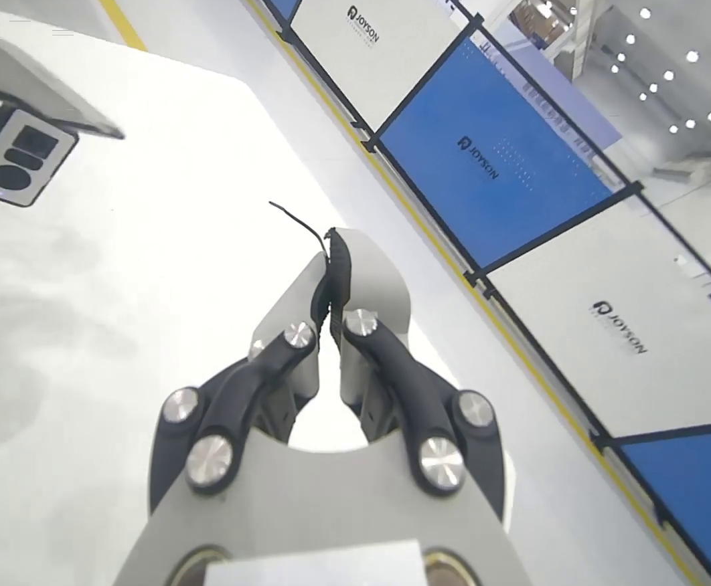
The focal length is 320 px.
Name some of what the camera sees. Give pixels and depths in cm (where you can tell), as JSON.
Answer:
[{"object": "zip tie", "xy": [304, 229]}, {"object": "table", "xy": [136, 200], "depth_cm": 34.6}]

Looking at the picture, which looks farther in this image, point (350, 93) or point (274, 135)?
point (350, 93)

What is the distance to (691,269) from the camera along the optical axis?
5.287 ft

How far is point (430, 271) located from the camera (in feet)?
6.68

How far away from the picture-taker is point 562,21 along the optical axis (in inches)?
181.17

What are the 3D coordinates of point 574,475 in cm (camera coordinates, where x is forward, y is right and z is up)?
(186.9, 119.2, -98.0)

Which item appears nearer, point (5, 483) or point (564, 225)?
point (5, 483)

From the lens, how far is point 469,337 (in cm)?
194.8

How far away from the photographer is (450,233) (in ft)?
7.51

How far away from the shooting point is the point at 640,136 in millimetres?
4998

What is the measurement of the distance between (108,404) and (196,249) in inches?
7.52

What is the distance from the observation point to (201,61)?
159.7cm

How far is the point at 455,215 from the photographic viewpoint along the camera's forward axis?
2234 mm

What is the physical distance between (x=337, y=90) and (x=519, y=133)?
58.42 inches

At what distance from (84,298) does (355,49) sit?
8.949 feet

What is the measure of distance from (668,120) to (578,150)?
520.7cm

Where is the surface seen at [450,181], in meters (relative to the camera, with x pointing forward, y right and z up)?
(2.179, 0.700, 0.825)

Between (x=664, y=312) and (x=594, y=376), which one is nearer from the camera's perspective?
(x=664, y=312)
